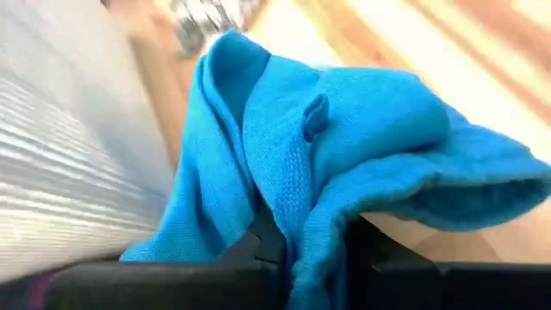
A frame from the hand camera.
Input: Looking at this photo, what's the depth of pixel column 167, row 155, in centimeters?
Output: About 23.3 cm
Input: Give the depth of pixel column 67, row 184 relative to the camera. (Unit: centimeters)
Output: About 11.9 cm
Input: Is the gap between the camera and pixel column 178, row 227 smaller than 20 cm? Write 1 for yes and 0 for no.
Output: 1
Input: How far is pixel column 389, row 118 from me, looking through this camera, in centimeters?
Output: About 8.4 cm
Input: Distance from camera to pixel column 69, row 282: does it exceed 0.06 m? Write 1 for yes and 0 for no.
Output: 0
